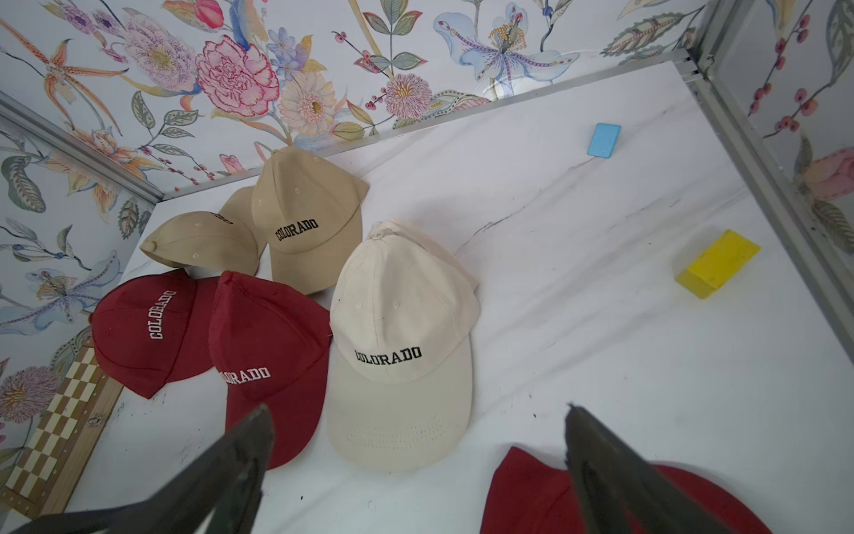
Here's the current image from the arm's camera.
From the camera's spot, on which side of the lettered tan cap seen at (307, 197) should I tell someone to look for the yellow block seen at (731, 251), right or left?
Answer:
right
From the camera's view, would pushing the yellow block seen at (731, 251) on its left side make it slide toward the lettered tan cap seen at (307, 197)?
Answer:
no
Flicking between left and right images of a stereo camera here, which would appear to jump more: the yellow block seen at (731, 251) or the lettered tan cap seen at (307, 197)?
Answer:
the yellow block
